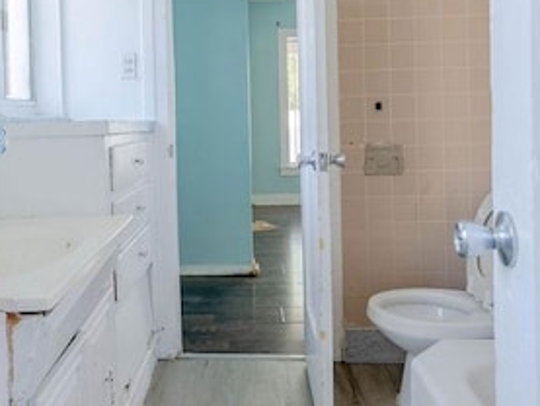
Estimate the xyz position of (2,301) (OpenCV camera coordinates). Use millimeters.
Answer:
(-414, 148, 830)

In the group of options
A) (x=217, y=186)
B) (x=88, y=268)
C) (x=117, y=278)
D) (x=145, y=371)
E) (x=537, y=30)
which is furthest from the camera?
(x=217, y=186)

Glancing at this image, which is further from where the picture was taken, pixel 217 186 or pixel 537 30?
pixel 217 186

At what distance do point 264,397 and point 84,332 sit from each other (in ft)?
3.69

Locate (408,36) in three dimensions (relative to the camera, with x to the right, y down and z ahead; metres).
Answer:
(0.61, -0.75, 2.37)

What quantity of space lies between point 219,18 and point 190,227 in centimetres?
146

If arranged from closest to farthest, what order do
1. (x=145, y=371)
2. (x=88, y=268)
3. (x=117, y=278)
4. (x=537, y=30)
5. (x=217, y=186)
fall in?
(x=537, y=30) < (x=88, y=268) < (x=117, y=278) < (x=145, y=371) < (x=217, y=186)

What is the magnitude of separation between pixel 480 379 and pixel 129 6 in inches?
76.9

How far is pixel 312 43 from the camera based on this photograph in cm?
176

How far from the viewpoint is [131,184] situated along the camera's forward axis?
2058 millimetres

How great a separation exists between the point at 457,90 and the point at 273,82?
391 centimetres

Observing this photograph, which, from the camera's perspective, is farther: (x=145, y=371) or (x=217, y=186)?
(x=217, y=186)

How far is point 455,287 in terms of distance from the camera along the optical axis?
8.24ft

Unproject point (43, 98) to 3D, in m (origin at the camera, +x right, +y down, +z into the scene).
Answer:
(-1.02, -0.47, 2.30)

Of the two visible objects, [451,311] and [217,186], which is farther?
[217,186]

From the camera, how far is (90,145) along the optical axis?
1.67 m

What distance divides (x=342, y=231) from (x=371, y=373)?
0.60 meters

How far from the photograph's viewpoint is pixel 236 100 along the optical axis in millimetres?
3609

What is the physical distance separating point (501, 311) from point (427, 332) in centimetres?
143

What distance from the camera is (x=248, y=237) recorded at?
3.83 m

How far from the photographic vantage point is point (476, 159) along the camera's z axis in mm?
2463

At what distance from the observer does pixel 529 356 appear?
55 centimetres

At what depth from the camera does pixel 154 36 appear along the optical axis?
7.68 ft
